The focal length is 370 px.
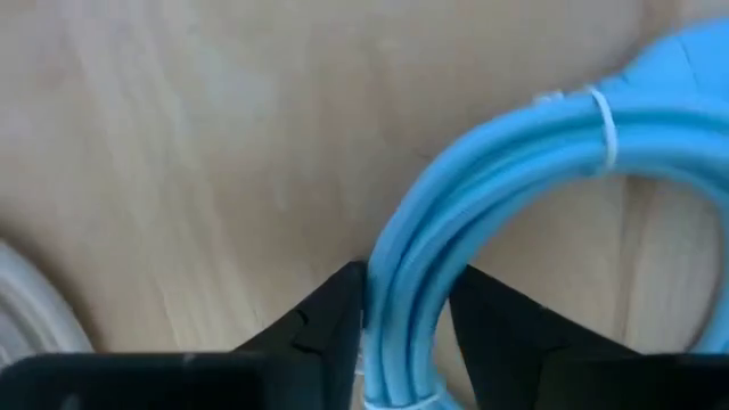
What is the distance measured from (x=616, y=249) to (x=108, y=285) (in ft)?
0.495

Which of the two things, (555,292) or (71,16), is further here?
(555,292)

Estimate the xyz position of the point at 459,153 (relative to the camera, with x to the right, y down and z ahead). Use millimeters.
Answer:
(22, -13, 86)

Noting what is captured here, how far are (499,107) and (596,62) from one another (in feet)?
0.089

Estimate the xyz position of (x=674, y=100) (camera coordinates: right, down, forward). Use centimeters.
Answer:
(7.2, -2.5, 8.5)

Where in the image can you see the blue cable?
(478, 216)

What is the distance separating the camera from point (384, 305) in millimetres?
95

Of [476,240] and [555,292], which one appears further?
[555,292]

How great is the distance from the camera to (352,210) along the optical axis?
0.103m

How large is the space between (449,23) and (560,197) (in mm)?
57

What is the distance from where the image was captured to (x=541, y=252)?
110mm

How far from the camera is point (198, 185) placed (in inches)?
3.90

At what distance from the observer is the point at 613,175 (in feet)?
0.336

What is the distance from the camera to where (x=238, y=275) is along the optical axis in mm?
107

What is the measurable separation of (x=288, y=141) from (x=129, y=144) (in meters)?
0.041

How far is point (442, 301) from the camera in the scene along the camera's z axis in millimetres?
96

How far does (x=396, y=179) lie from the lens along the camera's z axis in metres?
0.101
